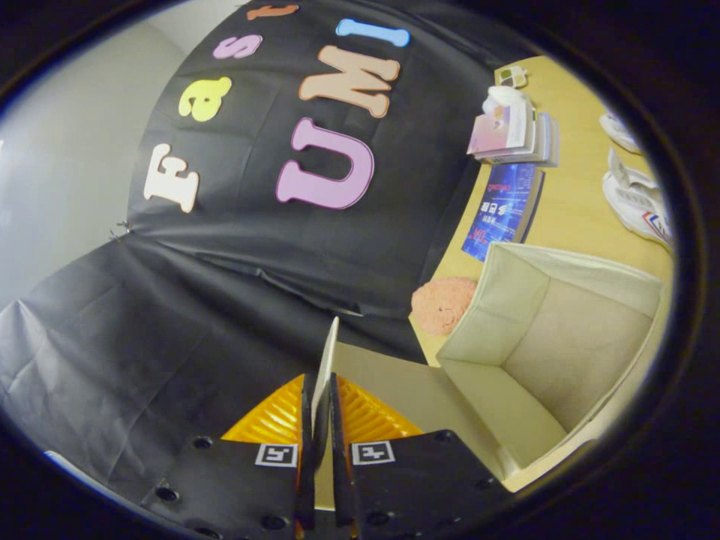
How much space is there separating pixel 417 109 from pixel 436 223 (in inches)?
18.71

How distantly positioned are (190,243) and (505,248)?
99.7cm

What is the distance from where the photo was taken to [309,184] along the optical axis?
2.503ft

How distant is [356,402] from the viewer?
10.7cm

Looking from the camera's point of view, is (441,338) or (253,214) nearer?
(441,338)

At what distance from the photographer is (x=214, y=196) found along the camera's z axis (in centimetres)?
74.9

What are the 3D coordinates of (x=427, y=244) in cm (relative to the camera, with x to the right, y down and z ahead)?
(24.3, -10.6, 85.9)

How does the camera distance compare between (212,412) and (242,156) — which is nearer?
(212,412)

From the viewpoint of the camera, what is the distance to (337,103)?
64.4 cm

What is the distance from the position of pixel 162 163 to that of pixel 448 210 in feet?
3.713

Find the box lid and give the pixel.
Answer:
(325,361)

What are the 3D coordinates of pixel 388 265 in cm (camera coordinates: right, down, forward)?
(10.2, -2.0, 88.3)

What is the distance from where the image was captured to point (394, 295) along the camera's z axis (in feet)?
3.021

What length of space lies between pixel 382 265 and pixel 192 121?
0.986 metres

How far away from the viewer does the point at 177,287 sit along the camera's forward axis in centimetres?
65.9

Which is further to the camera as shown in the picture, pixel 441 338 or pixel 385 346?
pixel 385 346

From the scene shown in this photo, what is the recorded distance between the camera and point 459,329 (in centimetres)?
31.3

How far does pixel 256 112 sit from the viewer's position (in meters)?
0.633
